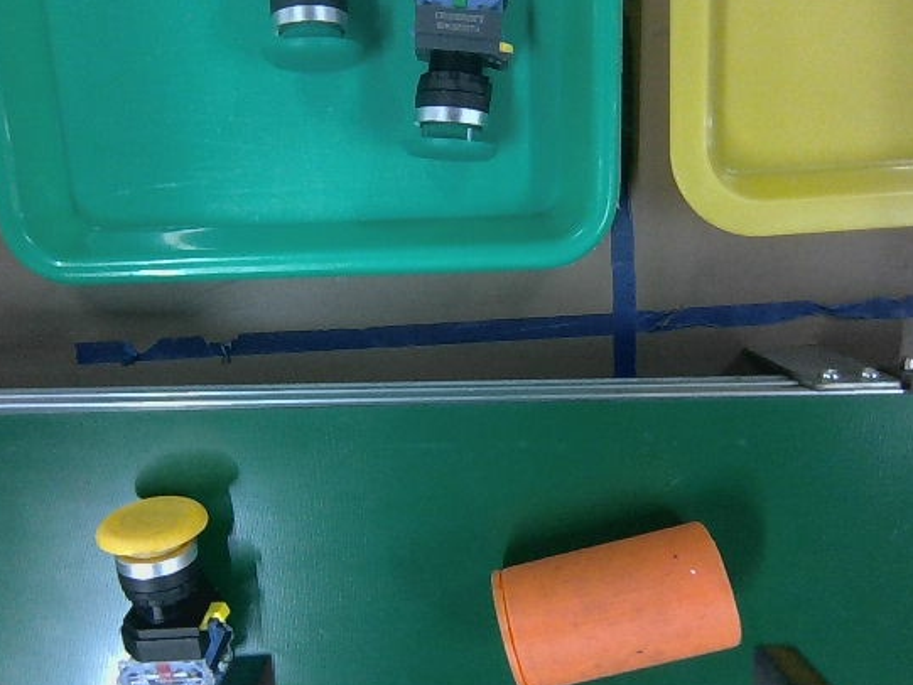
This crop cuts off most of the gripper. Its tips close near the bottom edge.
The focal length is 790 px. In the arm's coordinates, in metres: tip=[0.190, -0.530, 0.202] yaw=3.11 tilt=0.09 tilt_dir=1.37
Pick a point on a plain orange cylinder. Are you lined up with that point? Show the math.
Plain orange cylinder: at (603, 611)
Spot straight below the gripper: (488, 462)
Gap right in the picture ≈ 0.038 m
Gap up in the picture ≈ -0.046 m
Picture right, in the arm's axes = (cos(yaw), sin(yaw)) = (cos(3.11), sin(3.11)) = (-1.000, 0.032)
Picture up, in the arm's axes = (-sin(yaw), cos(yaw)) = (-0.032, -1.000)
Move = gap right · picture right + gap up · picture up = 0.038 · (-1.000, 0.032) + (-0.046) · (-0.032, -1.000) = (-0.037, 0.047) m
Target = tip + move = (0.190, -0.530) + (-0.037, 0.047) = (0.153, -0.483) m
Distance to move = √((-0.037)² + 0.047²) = 0.060 m
Lined up (within 0.02 m)? 0.060 ≥ 0.02, so no
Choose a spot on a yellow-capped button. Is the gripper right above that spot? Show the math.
Yellow-capped button: at (145, 528)
Spot straight below the gripper: (488, 462)
Gap right in the picture ≈ -0.126 m
Gap up in the picture ≈ -0.017 m
Picture right, in the arm's axes = (cos(yaw), sin(yaw)) = (cos(3.11), sin(3.11)) = (-1.000, 0.032)
Picture up, in the arm's axes = (-sin(yaw), cos(yaw)) = (-0.032, -1.000)
Move = gap right · picture right + gap up · picture up = -0.126 · (-1.000, 0.032) + (-0.017) · (-0.032, -1.000) = (0.127, 0.013) m
Target = tip + move = (0.190, -0.530) + (0.127, 0.013) = (0.317, -0.517) m
Distance to move = √(0.127² + 0.013²) = 0.128 m
Lined up (within 0.02 m)? 0.128 ≥ 0.02, so no
